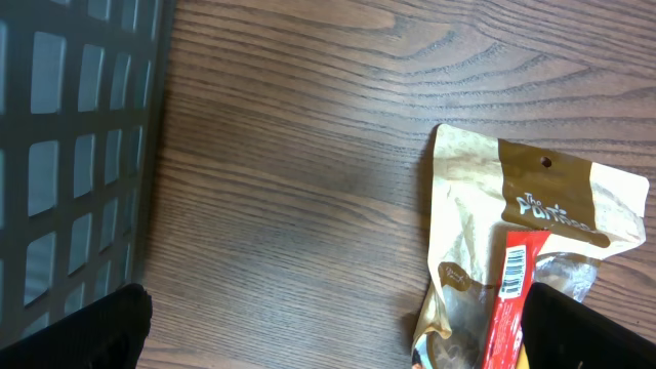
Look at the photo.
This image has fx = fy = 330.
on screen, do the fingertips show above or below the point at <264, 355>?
above
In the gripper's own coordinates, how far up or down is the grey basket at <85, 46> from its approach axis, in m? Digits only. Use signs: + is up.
0.064
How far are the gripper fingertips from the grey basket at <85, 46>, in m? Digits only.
0.146
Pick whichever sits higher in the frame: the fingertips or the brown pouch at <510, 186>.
the brown pouch at <510, 186>
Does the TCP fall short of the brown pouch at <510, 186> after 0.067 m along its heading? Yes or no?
yes
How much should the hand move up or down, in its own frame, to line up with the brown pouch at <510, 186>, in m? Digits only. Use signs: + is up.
-0.021
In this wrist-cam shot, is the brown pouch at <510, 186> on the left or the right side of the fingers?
right
